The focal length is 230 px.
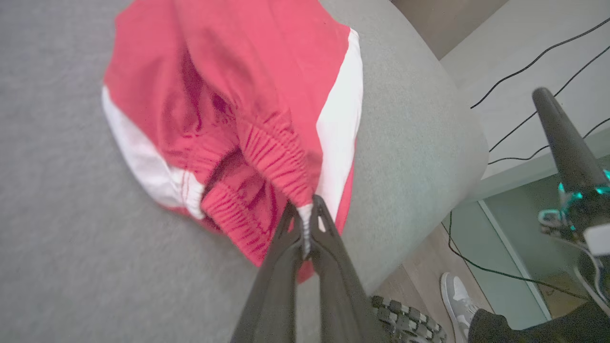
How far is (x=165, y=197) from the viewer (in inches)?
5.15

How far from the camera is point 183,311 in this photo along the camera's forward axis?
13.1 cm

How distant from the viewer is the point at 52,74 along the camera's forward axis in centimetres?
13.1

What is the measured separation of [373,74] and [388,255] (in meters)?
0.25

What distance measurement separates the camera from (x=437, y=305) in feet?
2.41

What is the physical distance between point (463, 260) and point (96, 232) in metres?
1.12

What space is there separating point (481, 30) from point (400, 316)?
3.378 ft

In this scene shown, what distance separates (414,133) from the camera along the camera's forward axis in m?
0.33

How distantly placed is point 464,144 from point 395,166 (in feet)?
0.78

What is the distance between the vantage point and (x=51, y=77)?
0.13 metres

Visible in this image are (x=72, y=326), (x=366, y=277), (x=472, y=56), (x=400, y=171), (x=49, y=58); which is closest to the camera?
(x=72, y=326)

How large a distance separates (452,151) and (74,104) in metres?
0.45

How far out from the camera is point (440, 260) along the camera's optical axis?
83.0 centimetres

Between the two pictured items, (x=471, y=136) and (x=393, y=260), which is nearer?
(x=393, y=260)

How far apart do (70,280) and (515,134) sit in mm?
1154

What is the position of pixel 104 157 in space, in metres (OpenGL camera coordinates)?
(-0.116, 0.014, -0.131)

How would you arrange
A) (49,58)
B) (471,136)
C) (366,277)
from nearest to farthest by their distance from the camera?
(49,58) < (366,277) < (471,136)

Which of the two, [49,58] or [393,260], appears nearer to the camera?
[49,58]

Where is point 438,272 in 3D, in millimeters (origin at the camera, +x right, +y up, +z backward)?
(466, -316, -800)

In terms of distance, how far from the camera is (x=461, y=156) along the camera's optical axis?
395 mm

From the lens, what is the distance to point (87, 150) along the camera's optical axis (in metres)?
0.13

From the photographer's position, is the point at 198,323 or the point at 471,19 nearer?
the point at 198,323

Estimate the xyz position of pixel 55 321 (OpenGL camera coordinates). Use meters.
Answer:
(-0.117, -0.066, -0.101)
